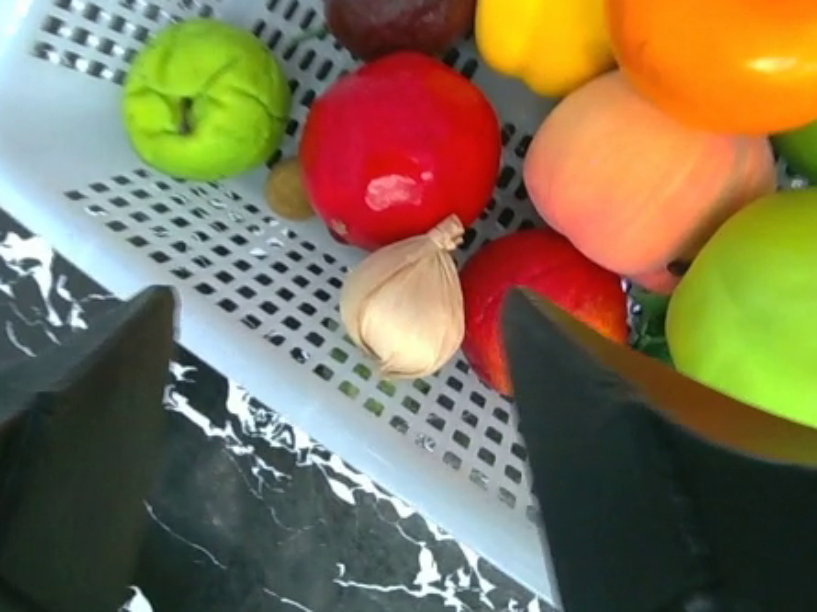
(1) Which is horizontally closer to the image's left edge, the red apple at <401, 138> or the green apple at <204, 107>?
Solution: the green apple
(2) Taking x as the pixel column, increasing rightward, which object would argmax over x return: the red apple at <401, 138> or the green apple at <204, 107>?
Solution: the red apple
